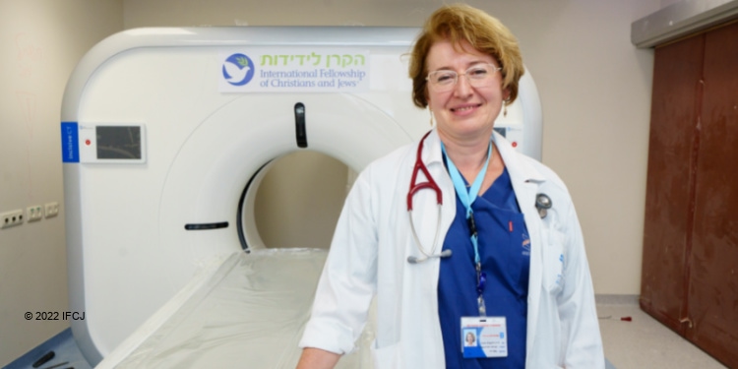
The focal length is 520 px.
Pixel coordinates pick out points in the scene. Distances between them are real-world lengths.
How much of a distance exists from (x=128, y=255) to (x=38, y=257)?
1.12 metres

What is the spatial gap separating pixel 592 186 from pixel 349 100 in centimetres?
217

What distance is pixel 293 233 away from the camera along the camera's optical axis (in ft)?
11.1

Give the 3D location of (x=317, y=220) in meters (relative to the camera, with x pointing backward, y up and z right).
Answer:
(-3.36, -0.24, -0.34)

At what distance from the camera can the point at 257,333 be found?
129 centimetres

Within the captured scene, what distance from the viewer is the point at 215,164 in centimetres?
176

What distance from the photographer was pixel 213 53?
1722 mm

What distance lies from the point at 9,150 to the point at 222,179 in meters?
1.28

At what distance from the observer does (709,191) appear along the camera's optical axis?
259 centimetres

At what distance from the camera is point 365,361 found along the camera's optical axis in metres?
1.14

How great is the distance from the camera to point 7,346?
7.71ft

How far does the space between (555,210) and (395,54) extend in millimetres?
959

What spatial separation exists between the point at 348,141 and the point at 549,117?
1.93 m

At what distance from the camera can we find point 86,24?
2.92 m

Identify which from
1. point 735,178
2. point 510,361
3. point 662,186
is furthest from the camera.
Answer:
point 662,186

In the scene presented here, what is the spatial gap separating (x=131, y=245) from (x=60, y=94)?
4.64 ft

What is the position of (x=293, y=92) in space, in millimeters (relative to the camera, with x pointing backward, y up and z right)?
(-1716, 304, -250)

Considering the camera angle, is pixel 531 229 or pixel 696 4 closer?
pixel 531 229

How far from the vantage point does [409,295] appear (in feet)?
2.85

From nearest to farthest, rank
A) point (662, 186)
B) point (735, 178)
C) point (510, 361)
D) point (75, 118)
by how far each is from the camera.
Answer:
point (510, 361) → point (75, 118) → point (735, 178) → point (662, 186)

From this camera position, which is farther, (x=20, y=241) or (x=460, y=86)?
(x=20, y=241)

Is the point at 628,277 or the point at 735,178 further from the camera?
the point at 628,277

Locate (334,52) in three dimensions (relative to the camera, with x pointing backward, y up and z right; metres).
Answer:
(-1.71, 0.44, -0.12)
